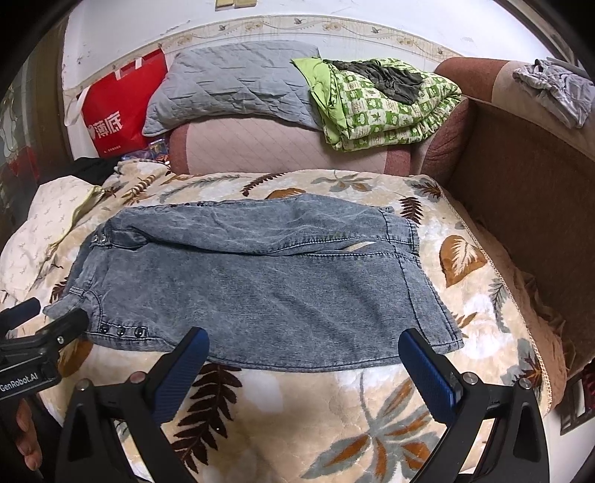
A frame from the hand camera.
Checking: how far is point (414, 246) from my camera right now?
A. 13 centimetres
B. 8 centimetres
C. 22 centimetres
D. 36 centimetres
-> D
Checking: how far is point (449, 249) from my camera right now?
A. 20 centimetres
B. 10 centimetres
C. 73 centimetres
D. 38 centimetres
-> D
Checking: how far is point (455, 110) from my camera right now?
A. 10 centimetres
B. 22 centimetres
C. 48 centimetres
-> C
Checking: how far is point (350, 245) from my camera right now?
A. 35 centimetres
B. 9 centimetres
C. 18 centimetres
-> A
